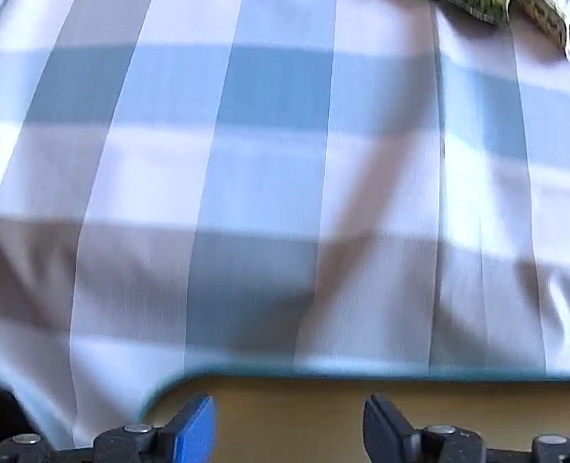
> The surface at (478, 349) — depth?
22.7 cm.
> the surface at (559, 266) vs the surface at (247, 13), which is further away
The surface at (247, 13), it's more distant.
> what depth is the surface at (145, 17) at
Looks like 31.7 cm.
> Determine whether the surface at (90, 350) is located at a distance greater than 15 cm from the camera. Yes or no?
Yes
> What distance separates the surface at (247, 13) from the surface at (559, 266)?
Estimated: 24.7 cm.
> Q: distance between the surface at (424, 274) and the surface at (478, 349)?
Roughly 4.5 cm in a straight line.
